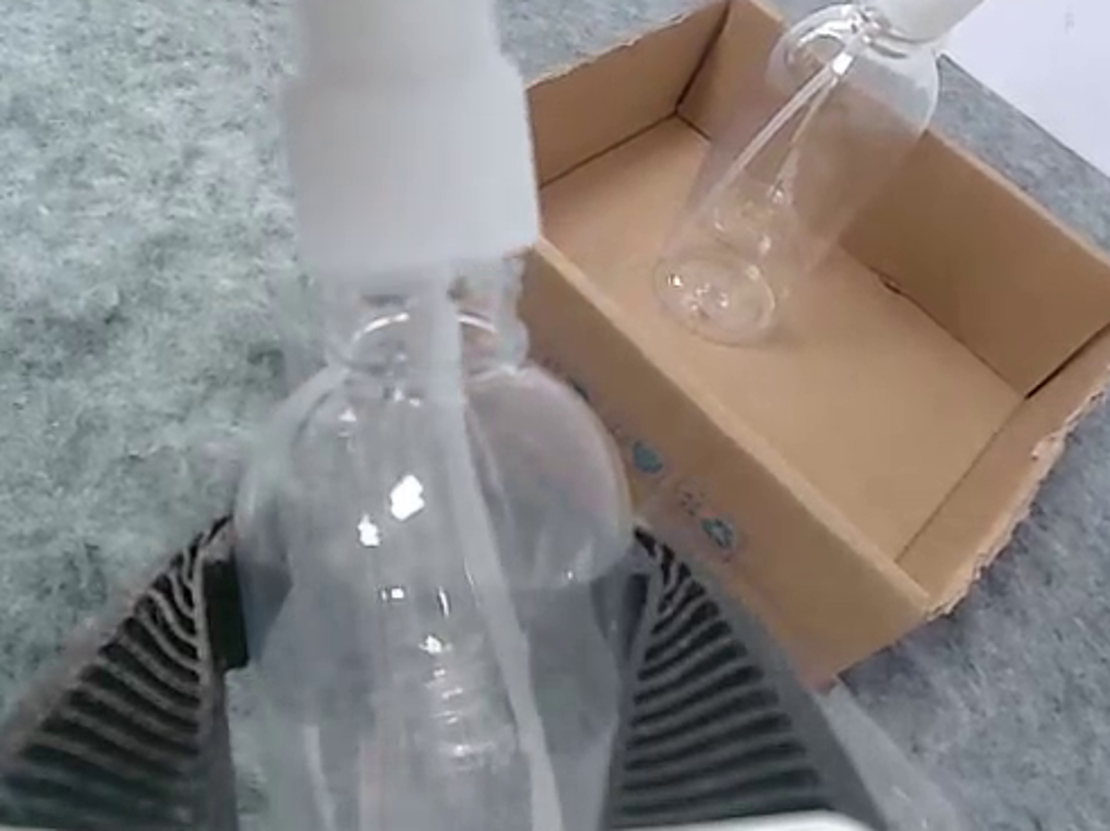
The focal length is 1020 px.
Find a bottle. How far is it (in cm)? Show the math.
Pixel: (843, 103)
Edge pixels: (788, 31), (925, 124)
Apparent size = sqrt((925 - 788)**2 + (124 - 31)**2) = 166 px
Physical size ~ 4.1 cm
Depth = focal length * physical size / apparent size = 1020 * 4.1 / 166 = 25.2 cm
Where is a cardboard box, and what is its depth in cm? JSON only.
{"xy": [850, 465], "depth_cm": 29.1}
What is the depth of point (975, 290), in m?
0.327
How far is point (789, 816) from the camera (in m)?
0.079
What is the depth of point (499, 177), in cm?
10.0
